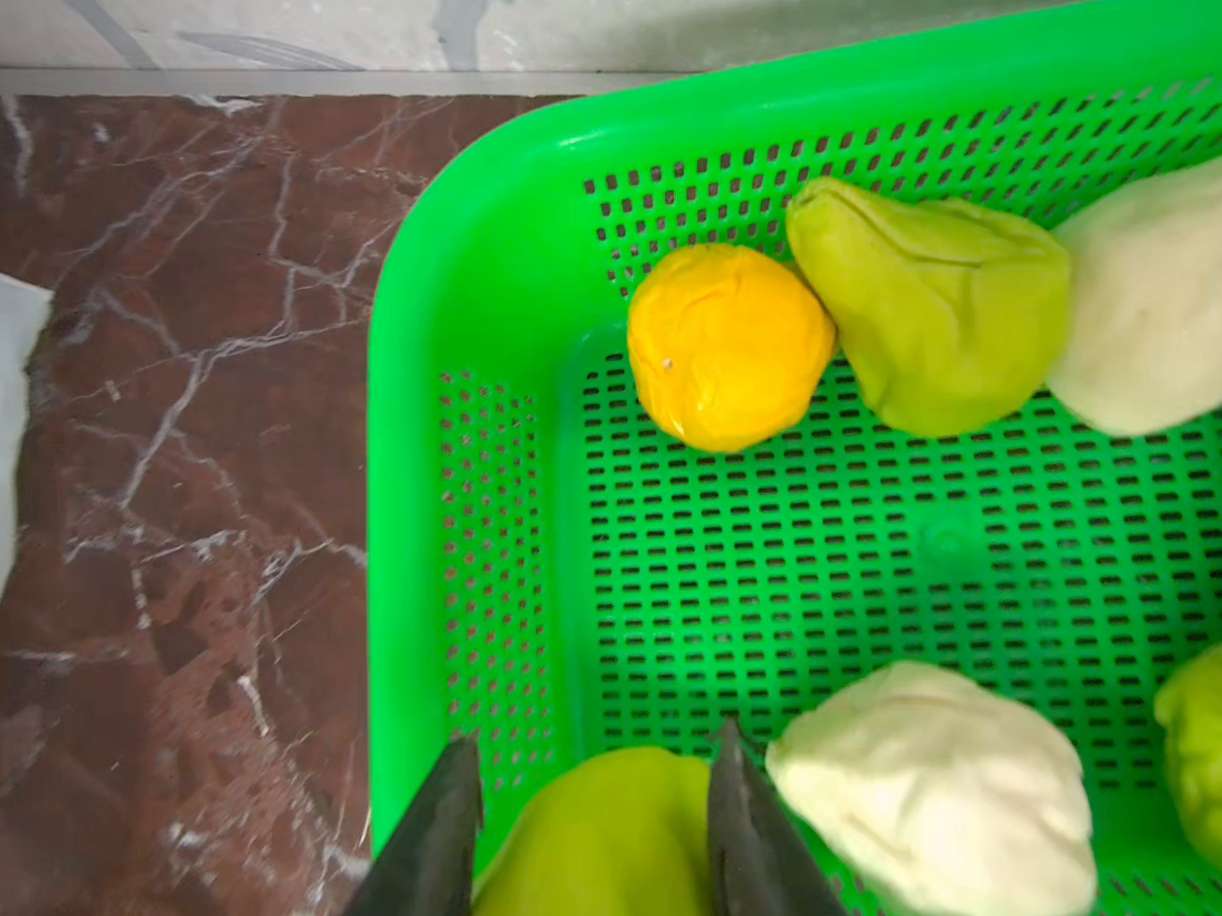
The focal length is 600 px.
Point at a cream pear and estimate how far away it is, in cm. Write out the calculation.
Position in the image: (932, 794)
Endpoints: (873, 885), (1042, 716)
Span in the image = √((1042 − 873)² + (885 − 716)²) = 239 px
True span ≈ 6.7 cm
Distance from the camera = focal length × true span / span in the image = 600 × 6.7 / 239 = 16.8 cm
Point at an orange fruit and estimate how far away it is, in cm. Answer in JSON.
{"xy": [727, 347], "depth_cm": 19.2}
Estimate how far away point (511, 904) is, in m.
0.07
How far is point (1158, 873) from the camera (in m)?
0.20
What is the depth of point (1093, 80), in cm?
16.6
